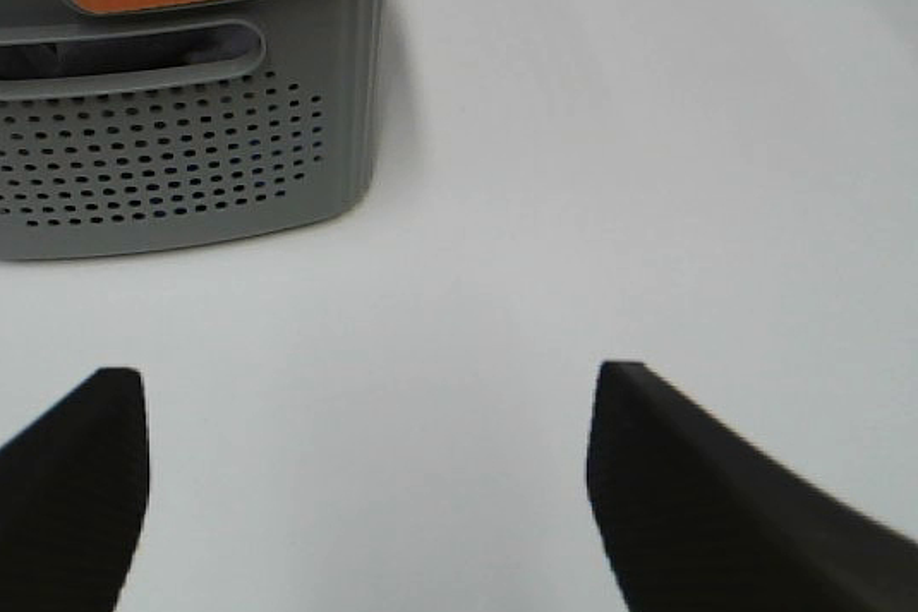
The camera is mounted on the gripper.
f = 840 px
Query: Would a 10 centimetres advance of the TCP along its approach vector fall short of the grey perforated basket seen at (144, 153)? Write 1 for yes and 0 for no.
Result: 1
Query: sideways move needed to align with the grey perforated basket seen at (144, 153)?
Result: Left by 0.098 metres
